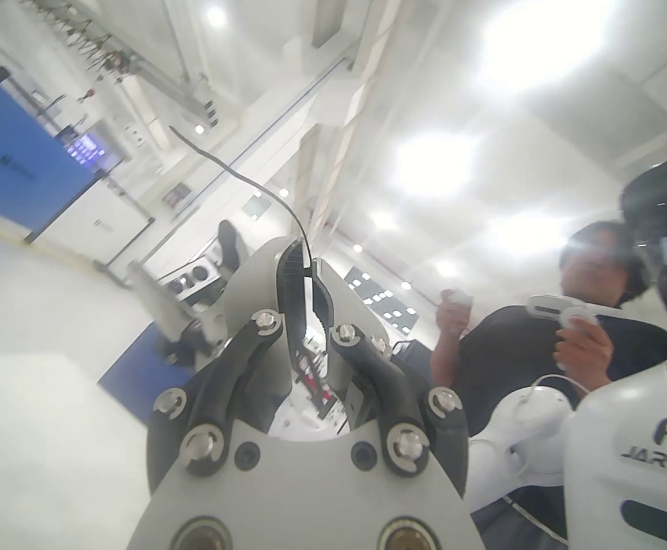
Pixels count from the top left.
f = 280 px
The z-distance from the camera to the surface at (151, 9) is 3.39 meters.
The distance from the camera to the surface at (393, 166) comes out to 6.32 meters.
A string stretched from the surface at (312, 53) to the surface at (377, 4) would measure 1.31 meters.
